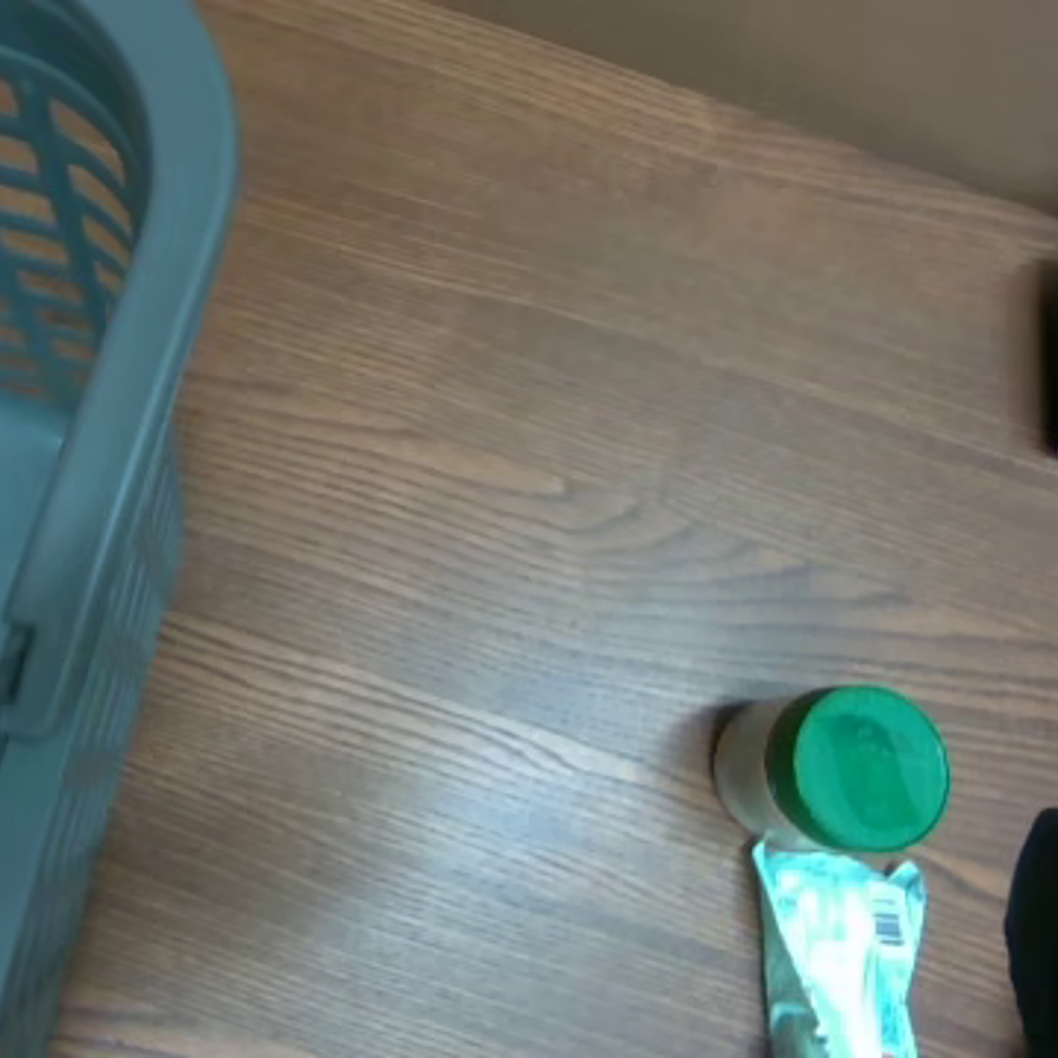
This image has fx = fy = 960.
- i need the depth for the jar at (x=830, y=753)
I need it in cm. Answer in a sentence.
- The jar at (x=830, y=753) sits 37.5 centimetres from the camera.
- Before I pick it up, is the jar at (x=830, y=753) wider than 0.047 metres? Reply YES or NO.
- YES
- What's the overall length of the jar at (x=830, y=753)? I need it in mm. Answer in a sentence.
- The maximum extent of the jar at (x=830, y=753) is roughly 97 millimetres.
